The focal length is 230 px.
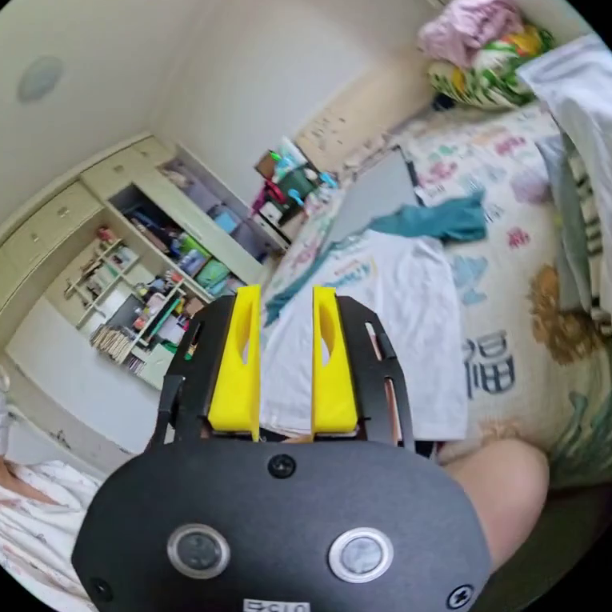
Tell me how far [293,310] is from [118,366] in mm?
4232

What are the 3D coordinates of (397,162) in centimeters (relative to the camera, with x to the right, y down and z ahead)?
(76.5, -113.3, 155.2)

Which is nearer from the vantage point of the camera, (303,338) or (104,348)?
(303,338)

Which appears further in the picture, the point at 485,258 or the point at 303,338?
the point at 303,338

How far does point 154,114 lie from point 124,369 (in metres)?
5.513

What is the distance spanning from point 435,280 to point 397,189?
875 millimetres

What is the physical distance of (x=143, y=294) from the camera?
3634mm

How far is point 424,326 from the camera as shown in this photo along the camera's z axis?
0.542 meters

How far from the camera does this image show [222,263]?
4310 mm

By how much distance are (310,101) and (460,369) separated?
156.85 inches

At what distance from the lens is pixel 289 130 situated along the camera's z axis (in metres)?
3.116

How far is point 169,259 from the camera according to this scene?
3.610 m

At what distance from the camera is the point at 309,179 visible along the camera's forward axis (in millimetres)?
3365

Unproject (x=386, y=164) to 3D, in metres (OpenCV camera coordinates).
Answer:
(0.750, -1.239, 1.737)

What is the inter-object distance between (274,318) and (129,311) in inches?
150.24

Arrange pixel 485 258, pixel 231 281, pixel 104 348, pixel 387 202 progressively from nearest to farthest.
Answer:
pixel 485 258 → pixel 387 202 → pixel 104 348 → pixel 231 281

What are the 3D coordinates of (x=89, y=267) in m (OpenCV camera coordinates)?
(-4.210, -0.710, 3.113)

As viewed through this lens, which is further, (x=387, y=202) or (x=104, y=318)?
(x=104, y=318)

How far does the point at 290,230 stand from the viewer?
141.28 inches

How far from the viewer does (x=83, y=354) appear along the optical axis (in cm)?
291.4

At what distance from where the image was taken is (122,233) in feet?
11.054

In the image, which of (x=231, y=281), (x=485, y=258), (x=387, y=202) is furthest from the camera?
(x=231, y=281)

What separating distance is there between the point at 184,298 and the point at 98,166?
11.034ft
